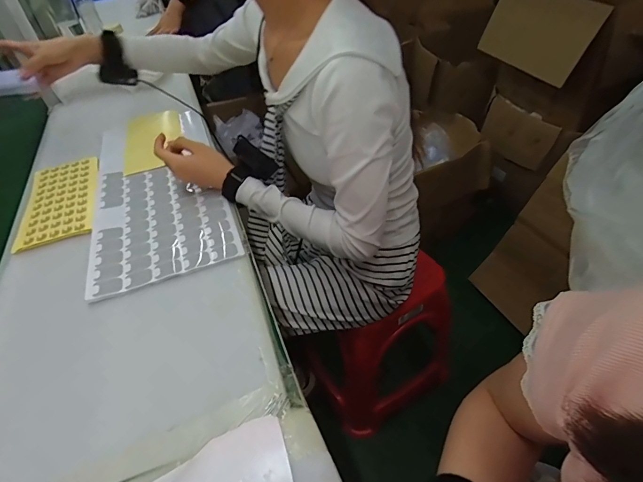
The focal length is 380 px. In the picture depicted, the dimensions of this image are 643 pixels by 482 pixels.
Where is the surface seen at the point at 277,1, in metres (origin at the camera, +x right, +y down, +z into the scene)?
(-0.054, -0.296, 0.464)

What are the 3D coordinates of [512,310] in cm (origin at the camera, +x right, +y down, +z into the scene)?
(62.5, 22.7, 123.2)

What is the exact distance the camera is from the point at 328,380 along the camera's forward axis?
38.73 inches

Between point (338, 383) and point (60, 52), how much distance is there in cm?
91.2

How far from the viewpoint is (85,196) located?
60.9 cm

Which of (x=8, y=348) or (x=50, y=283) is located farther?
(x=50, y=283)

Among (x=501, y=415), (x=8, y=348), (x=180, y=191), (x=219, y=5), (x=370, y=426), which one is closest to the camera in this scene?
(x=501, y=415)

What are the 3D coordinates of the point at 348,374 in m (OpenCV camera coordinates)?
(0.067, 0.331, 0.934)

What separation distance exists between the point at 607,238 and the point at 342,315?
0.42 m

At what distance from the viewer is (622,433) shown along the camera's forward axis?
17.6cm

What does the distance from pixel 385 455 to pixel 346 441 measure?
0.11 m

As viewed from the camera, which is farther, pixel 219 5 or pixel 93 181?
pixel 219 5

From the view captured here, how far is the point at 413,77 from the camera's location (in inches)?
78.39

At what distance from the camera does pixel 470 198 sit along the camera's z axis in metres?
1.55

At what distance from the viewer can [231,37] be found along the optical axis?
697 millimetres

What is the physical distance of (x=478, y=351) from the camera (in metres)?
1.12

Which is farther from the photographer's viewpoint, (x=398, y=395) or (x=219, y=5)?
(x=219, y=5)

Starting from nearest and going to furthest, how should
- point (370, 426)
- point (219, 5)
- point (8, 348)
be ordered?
point (8, 348) → point (370, 426) → point (219, 5)

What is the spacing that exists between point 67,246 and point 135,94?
20.52 inches

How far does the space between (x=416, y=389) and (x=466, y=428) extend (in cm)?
75.8

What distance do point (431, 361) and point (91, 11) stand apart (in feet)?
5.39

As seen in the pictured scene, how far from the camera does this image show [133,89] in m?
0.91

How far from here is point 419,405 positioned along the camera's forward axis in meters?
1.05
